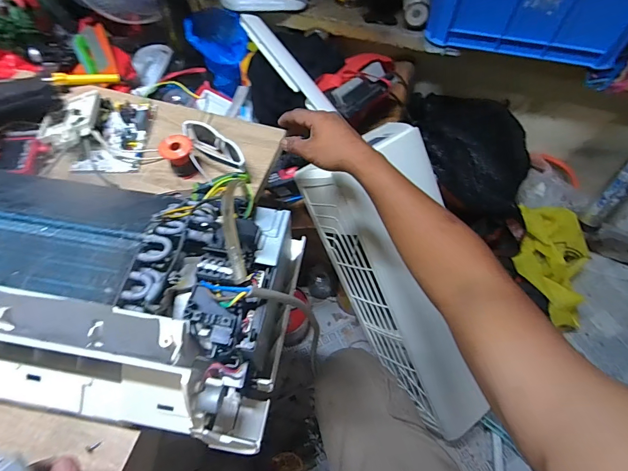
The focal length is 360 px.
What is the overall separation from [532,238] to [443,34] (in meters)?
0.680

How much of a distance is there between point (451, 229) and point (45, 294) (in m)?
0.436

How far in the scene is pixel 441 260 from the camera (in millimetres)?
424

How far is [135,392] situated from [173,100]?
2.794 feet

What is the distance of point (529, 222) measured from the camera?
120.9 centimetres

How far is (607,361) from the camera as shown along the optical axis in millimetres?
1192

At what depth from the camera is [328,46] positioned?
3.499 feet

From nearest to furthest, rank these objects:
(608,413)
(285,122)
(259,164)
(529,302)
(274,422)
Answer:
(608,413)
(529,302)
(285,122)
(259,164)
(274,422)

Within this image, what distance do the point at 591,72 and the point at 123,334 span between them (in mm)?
1253

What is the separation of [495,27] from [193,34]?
84.6 centimetres

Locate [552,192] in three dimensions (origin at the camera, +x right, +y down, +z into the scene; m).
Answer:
(0.834, -0.152, 1.277)

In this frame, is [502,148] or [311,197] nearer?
[311,197]

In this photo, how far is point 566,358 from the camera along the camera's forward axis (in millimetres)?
299

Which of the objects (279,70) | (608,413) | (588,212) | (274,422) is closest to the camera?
(608,413)

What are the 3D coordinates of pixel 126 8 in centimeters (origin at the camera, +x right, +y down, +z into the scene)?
(-51.8, -62.7, 100.8)

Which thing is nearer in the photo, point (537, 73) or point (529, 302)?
point (529, 302)

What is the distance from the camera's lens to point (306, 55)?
3.553ft

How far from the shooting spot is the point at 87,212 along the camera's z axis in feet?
1.382

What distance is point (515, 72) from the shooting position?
3.753ft

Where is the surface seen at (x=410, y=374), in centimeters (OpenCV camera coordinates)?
(24.9, 35.7, 93.7)

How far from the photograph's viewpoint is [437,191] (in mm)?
805

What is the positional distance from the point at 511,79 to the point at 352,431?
3.798 ft

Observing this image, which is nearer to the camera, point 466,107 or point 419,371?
point 419,371
